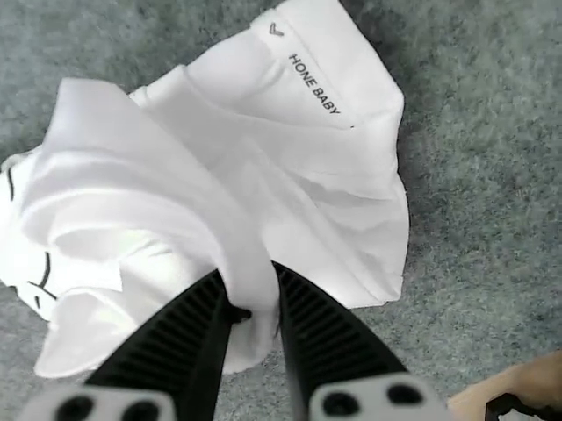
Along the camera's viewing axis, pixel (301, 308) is 0.099 m out.
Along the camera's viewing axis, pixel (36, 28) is 0.158 m out.
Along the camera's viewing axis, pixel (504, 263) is 0.186 m out.
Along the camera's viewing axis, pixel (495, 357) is 0.204 m out.
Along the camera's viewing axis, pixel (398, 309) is 0.196 m out.
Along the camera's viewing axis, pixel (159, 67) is 0.161 m out.
